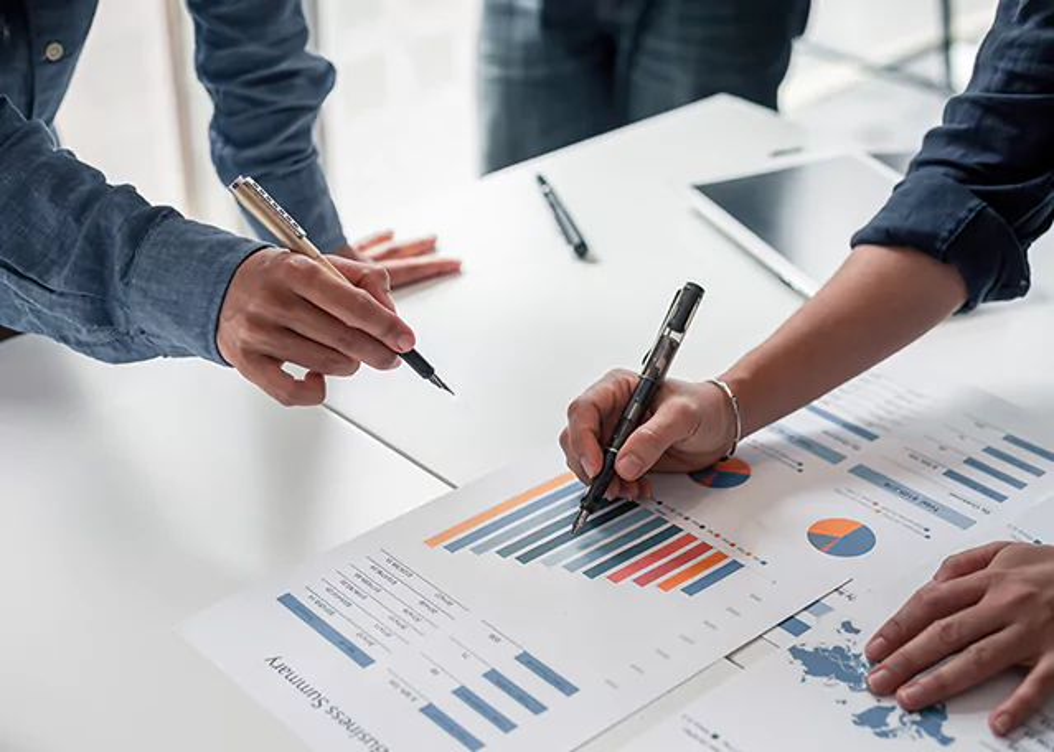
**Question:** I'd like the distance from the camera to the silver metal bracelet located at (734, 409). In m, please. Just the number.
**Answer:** 1.015

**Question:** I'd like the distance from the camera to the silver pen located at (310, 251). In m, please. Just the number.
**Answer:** 0.960

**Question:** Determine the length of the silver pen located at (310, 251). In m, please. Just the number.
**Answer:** 0.149

